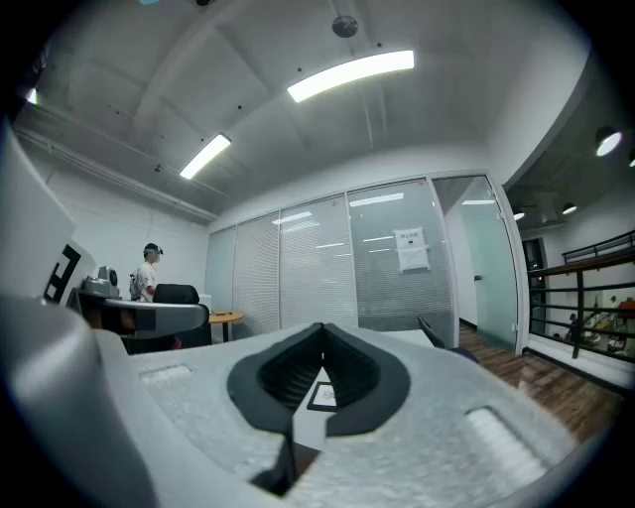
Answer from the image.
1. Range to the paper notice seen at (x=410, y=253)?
Around 158.6 centimeters.
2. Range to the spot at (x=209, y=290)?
Around 284.2 centimeters.
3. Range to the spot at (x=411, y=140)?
Around 181.7 centimeters.
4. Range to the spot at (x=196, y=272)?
Around 291.1 centimeters.
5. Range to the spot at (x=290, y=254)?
Around 219.3 centimeters.
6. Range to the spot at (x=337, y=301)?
Around 178.8 centimeters.
